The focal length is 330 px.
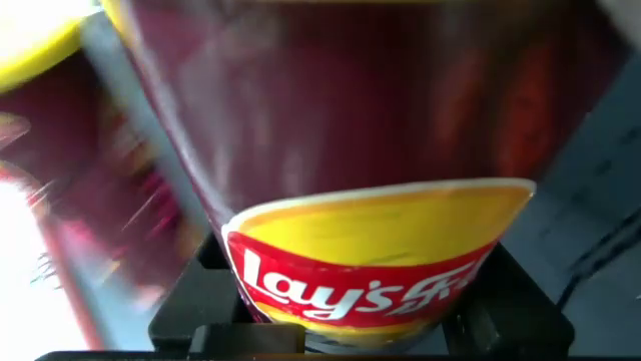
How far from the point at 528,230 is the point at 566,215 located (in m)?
0.04

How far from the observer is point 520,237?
274mm

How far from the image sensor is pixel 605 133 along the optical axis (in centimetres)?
18.8

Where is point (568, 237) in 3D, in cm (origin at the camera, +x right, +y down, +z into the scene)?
(18.3, 4.2, 24.1)

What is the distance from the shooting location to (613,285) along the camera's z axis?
0.23 m

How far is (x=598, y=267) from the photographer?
0.23 meters

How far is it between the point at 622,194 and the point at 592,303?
99 mm

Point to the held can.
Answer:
[371,150]

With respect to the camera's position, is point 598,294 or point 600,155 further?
point 598,294

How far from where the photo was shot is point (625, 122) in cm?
17.8

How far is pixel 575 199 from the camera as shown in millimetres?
223

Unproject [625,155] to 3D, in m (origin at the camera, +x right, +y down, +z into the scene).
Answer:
(0.175, -0.014, 0.187)

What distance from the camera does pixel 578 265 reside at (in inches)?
9.66

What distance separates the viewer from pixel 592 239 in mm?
228

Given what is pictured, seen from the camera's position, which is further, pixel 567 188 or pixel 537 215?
pixel 537 215

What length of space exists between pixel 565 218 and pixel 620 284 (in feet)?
0.19

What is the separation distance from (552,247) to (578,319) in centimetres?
6.1

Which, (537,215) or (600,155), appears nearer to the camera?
(600,155)
